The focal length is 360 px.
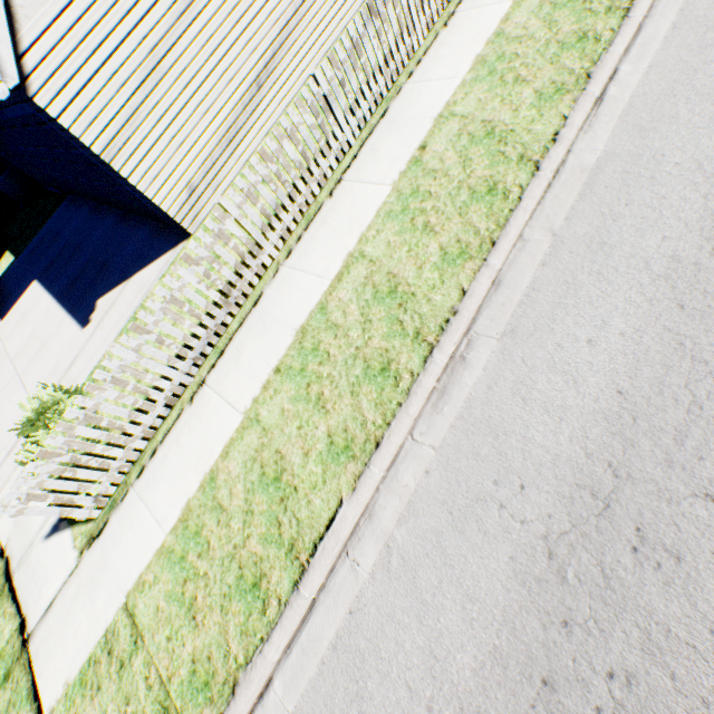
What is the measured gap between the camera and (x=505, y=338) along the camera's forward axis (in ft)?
12.4

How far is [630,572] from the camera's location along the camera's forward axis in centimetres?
262

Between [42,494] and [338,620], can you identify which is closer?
[338,620]

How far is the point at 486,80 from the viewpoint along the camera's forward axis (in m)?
5.43

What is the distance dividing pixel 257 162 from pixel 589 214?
442 centimetres

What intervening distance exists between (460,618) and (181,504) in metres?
3.59

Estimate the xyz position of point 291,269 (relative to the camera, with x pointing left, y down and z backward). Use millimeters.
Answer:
(1034, -1388, -5656)

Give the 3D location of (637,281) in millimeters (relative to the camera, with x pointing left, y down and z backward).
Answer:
(-2686, -721, -3418)

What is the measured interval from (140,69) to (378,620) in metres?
8.83

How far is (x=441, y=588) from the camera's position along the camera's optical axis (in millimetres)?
3105

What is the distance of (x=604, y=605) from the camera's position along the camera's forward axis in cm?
261

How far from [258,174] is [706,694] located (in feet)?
22.4

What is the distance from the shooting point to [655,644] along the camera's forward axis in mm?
2422

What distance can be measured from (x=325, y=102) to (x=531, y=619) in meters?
7.02

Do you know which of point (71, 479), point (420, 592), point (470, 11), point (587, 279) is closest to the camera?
point (420, 592)

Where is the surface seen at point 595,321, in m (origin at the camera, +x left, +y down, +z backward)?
(-2.30, -0.34, -3.44)

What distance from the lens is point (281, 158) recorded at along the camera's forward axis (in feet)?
18.0

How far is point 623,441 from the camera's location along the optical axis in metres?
2.96

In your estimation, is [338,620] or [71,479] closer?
[338,620]

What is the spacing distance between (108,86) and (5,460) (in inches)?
293

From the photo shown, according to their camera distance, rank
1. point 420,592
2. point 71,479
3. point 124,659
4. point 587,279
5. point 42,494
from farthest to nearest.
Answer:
point 71,479 → point 42,494 → point 124,659 → point 587,279 → point 420,592

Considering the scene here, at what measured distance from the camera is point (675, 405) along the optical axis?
9.52 ft
